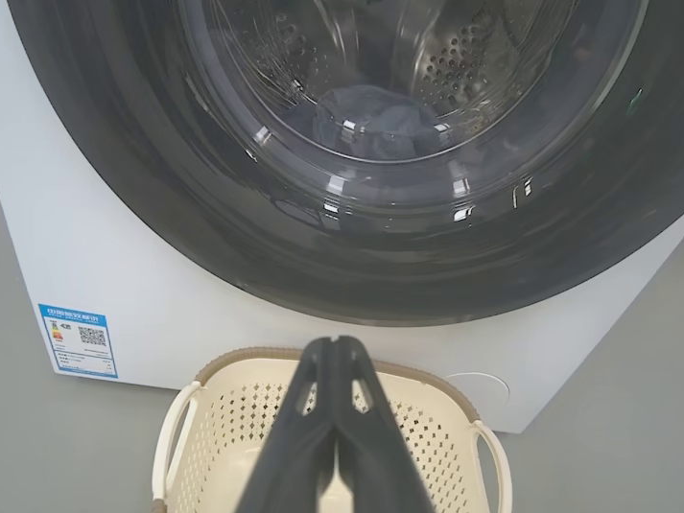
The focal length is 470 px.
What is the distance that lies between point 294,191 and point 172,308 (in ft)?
0.63

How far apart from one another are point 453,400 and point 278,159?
29.5cm

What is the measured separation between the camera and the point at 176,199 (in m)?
0.34

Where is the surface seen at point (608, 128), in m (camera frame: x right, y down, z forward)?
(0.176, -0.085, 0.307)

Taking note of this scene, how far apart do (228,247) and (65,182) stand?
0.468ft

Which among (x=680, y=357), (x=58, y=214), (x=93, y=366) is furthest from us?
(x=680, y=357)

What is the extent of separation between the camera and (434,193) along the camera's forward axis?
368mm

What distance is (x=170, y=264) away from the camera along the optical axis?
1.392ft

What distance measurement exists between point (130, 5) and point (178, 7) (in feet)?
0.10

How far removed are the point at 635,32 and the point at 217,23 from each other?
0.26 m

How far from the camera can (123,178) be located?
33.4 centimetres

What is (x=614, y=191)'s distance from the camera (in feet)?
1.04

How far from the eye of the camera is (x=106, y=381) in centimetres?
55.7

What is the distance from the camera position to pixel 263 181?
35.3 cm

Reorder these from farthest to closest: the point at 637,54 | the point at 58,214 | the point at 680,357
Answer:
1. the point at 680,357
2. the point at 58,214
3. the point at 637,54

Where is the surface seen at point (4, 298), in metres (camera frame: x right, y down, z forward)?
(-0.447, 0.056, 0.617)

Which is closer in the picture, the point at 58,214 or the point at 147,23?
the point at 147,23

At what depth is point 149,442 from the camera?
51.1 centimetres

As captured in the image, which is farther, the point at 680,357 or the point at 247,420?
the point at 680,357

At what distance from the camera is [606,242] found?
0.34 m

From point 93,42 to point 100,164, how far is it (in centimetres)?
8.2

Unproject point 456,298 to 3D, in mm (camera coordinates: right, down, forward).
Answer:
(91, 34, 374)
